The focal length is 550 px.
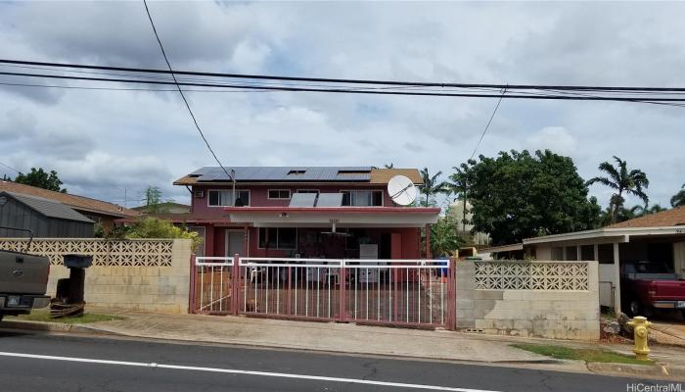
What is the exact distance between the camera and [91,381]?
643cm

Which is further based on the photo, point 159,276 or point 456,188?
point 456,188

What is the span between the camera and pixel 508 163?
37375 millimetres

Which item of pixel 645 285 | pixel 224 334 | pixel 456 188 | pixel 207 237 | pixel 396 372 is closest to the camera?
pixel 396 372

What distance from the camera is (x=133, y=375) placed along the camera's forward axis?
268 inches

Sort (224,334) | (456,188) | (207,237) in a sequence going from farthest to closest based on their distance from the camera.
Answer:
(456,188)
(207,237)
(224,334)

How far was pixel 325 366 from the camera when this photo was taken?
8.02 meters

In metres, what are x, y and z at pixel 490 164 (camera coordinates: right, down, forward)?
(10.31, -2.21, 38.31)

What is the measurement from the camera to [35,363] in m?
7.20

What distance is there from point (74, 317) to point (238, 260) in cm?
338

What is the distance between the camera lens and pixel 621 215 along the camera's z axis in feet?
164

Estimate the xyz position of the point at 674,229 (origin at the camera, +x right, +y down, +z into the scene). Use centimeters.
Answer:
(940, 96, 1559)

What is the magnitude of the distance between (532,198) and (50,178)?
3977 cm

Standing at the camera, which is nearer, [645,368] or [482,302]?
[645,368]

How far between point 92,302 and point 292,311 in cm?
465

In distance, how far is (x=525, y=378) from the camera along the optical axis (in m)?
7.89

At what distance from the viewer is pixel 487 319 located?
38.5 ft

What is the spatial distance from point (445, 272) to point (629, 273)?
8309mm

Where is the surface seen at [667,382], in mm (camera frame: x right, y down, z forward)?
(4814, 2758, 8148)

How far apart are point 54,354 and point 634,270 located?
52.6 feet

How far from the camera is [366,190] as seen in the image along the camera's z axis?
94.4 ft

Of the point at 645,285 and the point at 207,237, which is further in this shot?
the point at 207,237

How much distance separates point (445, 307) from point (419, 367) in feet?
12.3
